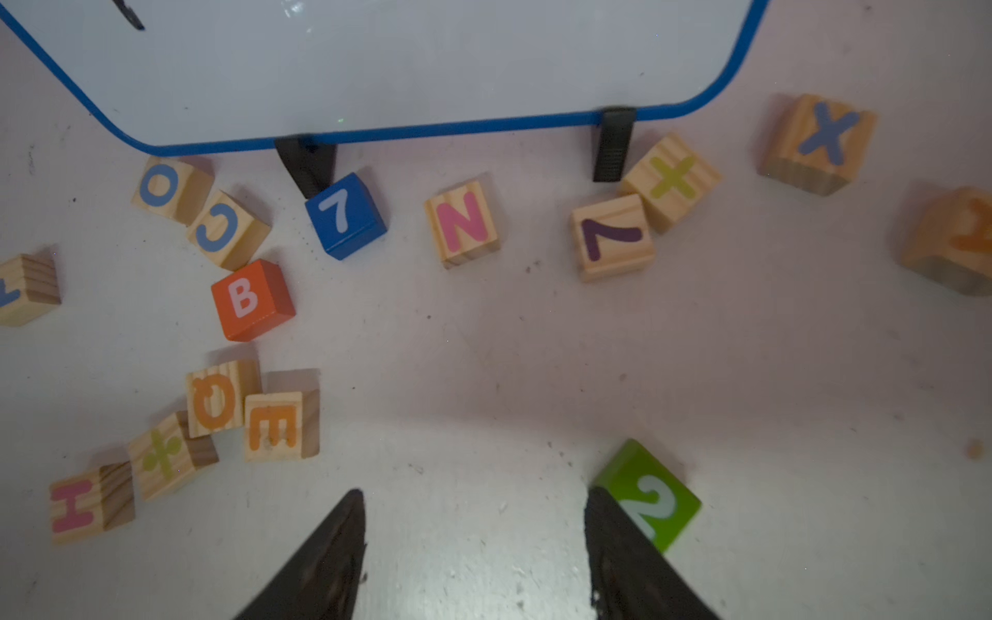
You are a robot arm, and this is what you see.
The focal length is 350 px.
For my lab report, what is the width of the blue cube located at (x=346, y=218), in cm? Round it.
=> It measures about 3 cm.
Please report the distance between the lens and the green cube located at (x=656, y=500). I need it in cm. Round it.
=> Roughly 14 cm from the viewpoint.
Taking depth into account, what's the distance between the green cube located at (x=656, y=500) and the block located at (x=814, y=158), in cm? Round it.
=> It comes to 15 cm.
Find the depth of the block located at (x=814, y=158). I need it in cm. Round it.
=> The camera is 15 cm from the block located at (x=814, y=158).
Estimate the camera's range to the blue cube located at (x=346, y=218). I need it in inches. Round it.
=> It's roughly 7 in from the lens.
